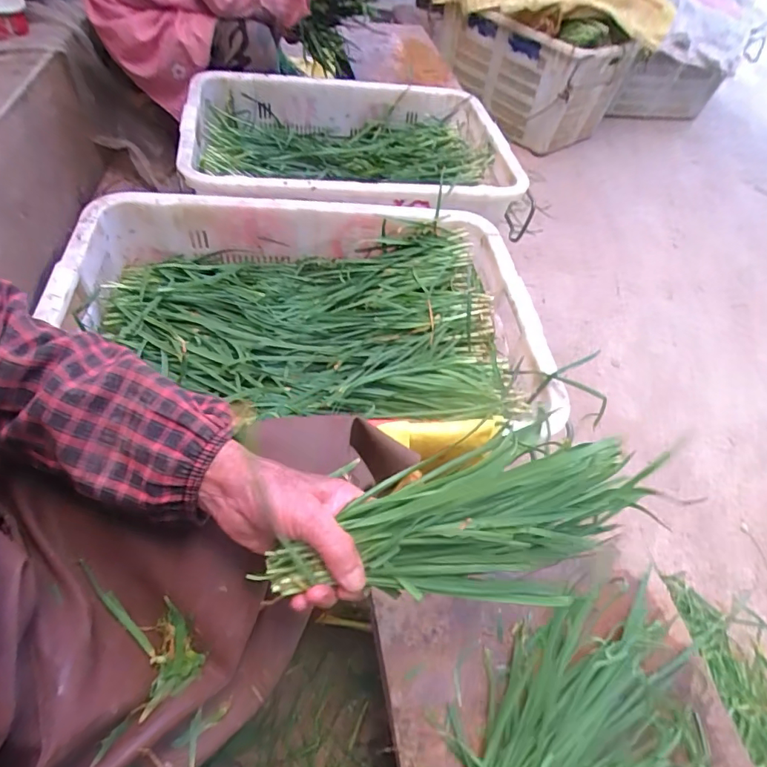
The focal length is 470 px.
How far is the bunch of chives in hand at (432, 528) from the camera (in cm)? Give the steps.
Endpoints: (247, 577), (668, 456)
True size ≈ 32.7 cm
Size in the image = sqrt((668 - 247)^2 + (577 - 456)^2) = 438 px
Depth = focal length * true size / size in the image = 470 * 32.7 / 438 = 35.1 cm
